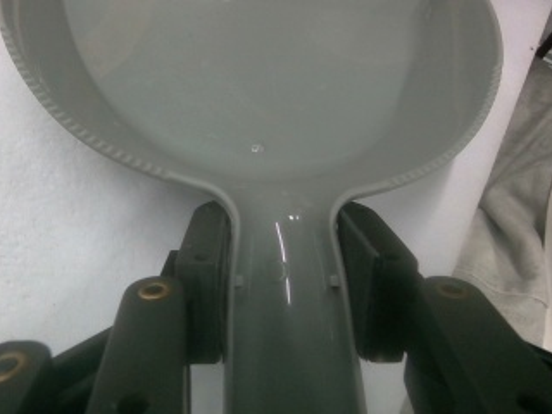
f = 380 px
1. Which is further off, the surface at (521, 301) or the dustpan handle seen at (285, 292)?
surface at (521, 301)
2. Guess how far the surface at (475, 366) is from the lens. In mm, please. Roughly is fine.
54
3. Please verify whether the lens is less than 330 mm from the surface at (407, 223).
yes
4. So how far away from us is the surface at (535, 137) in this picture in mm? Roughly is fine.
326
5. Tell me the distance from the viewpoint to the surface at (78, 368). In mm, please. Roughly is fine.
61
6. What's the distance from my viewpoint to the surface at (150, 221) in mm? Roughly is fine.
127
